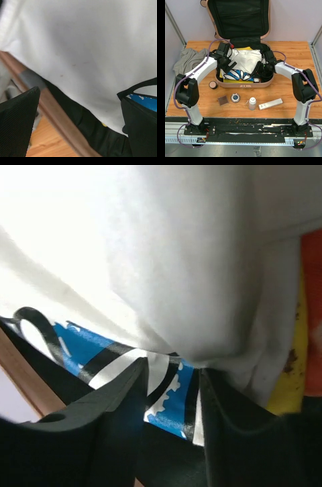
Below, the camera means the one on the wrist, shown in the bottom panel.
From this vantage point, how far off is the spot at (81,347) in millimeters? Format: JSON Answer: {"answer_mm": 164}
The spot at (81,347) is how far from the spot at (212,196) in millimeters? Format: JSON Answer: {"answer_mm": 113}
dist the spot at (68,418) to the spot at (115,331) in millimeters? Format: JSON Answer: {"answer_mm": 75}
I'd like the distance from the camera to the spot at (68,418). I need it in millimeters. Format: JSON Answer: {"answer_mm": 71}
